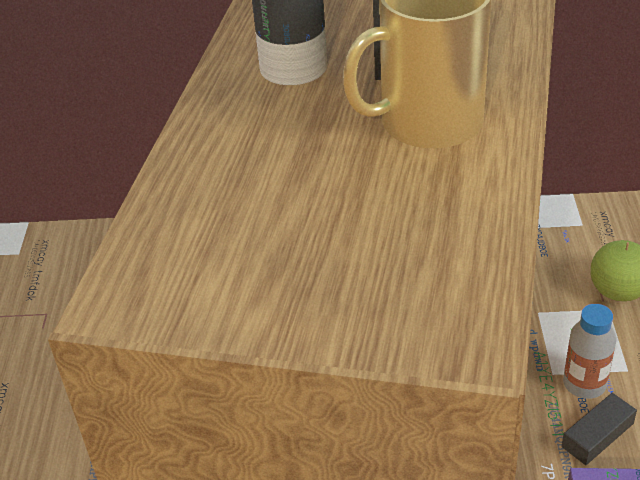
Pick the farther one: the block at <598, 428> or the mug at <427, 70>. the block
what's the real distance the bottle at <590, 352> to the mug at <427, 70>
Measure in centimeters. Round it. ~38 centimetres
distance camera the spot at <489, 246>
Measure in centimeters. Round it. ~70 centimetres
Could you estimate how far the bottle at <590, 352> is from the camera (centimeters)? Round it. ~98 centimetres
Estimate the real-world distance between the block at <598, 428> and the spot at <355, 323>. Measure in centimeters. Round it. ~42 centimetres
